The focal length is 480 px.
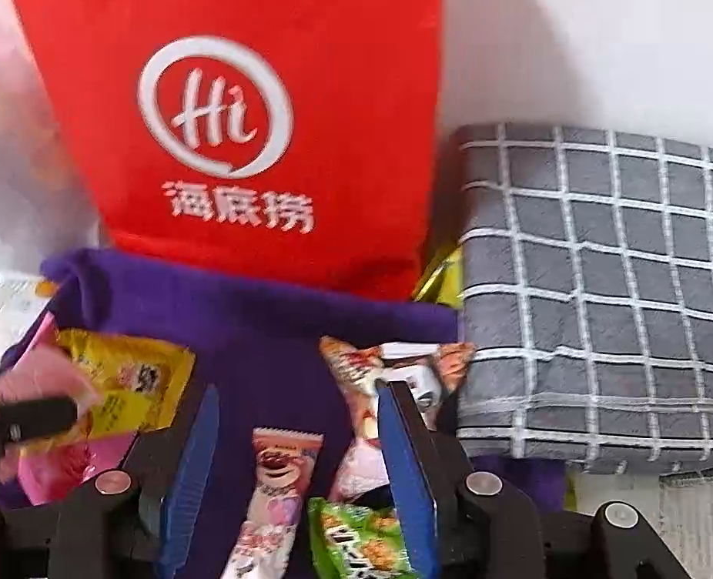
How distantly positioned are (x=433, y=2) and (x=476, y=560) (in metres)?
0.19

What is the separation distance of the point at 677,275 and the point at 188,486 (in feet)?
1.05

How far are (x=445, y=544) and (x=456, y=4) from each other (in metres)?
0.30

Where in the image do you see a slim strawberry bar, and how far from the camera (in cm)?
(262, 526), 20.2 cm

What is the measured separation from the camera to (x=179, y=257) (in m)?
0.31

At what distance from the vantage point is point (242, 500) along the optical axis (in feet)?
0.78

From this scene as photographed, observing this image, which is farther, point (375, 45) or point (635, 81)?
point (635, 81)

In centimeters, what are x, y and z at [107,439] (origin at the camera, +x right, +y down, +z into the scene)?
(-13.9, 8.7, 23.4)

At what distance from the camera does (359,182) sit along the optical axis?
24.2 cm

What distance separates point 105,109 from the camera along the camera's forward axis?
0.23 meters

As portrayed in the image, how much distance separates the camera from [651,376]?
0.768ft

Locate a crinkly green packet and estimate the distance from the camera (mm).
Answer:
[363,557], 187 mm

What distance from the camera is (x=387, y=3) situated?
0.558ft

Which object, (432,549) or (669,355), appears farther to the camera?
(669,355)

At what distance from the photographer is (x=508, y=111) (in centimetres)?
31.5

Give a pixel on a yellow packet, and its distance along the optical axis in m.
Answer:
(128, 387), 0.245 m

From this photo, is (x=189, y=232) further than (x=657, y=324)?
Yes

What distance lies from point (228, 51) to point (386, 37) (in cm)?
7.3

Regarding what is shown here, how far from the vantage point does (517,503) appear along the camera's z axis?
0.07m

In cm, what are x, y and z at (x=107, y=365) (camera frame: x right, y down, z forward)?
(-13.9, 4.4, 24.0)
